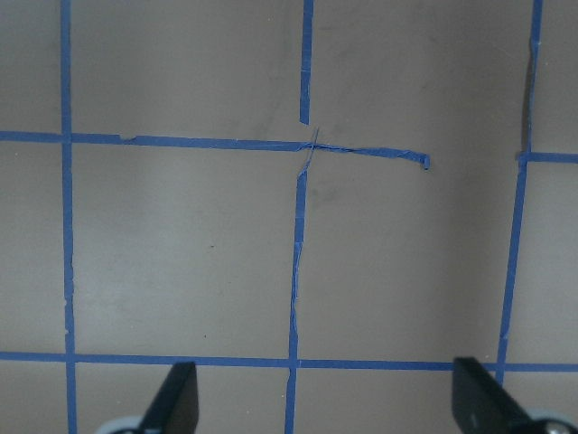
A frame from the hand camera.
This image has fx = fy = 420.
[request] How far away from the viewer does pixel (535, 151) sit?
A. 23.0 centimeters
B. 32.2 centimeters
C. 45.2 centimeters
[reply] C
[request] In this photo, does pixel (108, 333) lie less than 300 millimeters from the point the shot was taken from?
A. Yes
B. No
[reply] B
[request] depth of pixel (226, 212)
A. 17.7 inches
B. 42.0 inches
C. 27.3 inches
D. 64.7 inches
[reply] A
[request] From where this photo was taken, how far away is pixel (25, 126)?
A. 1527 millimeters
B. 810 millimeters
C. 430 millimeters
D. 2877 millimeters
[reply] C
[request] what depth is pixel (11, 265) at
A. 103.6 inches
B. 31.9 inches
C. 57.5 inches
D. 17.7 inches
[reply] D
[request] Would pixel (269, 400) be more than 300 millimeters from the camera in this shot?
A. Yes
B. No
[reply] A
